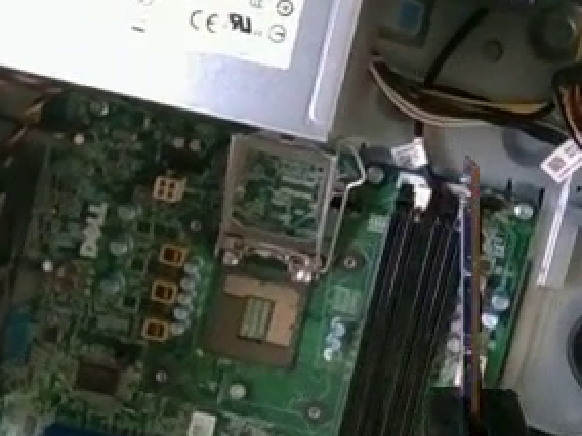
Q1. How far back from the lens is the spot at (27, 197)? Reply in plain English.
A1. The camera's distance to the spot at (27, 197) comes out to 14 inches.

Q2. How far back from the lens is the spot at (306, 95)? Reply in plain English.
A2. The camera's distance to the spot at (306, 95) comes out to 9 inches.

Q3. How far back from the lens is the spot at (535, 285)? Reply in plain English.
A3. The camera's distance to the spot at (535, 285) comes out to 15 inches.

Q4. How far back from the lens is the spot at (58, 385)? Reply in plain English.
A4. The camera's distance to the spot at (58, 385) comes out to 16 inches.

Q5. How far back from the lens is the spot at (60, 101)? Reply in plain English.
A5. The camera's distance to the spot at (60, 101) comes out to 15 inches.

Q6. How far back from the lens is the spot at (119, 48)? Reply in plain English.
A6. The camera's distance to the spot at (119, 48) comes out to 10 inches.

